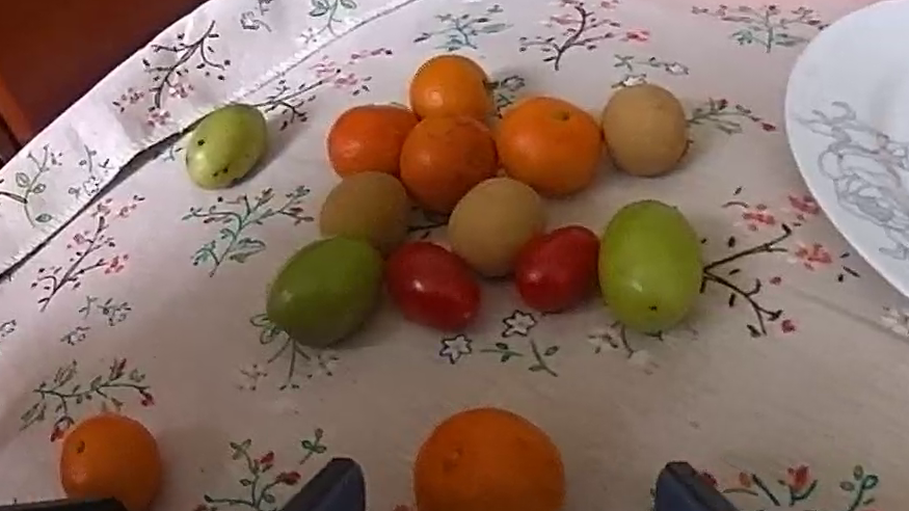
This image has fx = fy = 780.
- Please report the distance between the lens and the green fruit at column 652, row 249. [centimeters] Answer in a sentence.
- The green fruit at column 652, row 249 has a depth from the camera of 19.2 centimeters.
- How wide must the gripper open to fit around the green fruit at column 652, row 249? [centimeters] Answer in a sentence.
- A gripper closing on the green fruit at column 652, row 249 needs an opening of about 2.7 centimeters.
